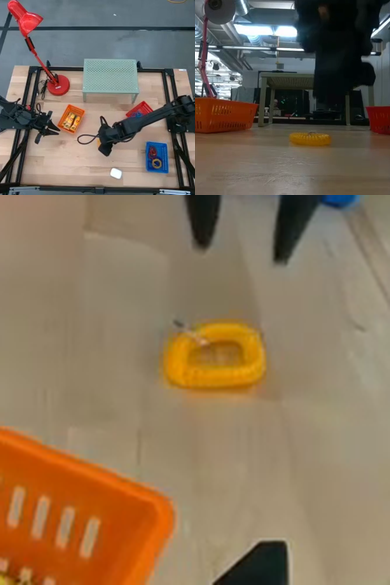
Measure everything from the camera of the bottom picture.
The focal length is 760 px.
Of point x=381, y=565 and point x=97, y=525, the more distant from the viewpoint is point x=381, y=565.
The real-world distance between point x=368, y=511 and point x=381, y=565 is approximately 30 mm.
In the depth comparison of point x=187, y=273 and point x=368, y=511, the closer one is point x=368, y=511.
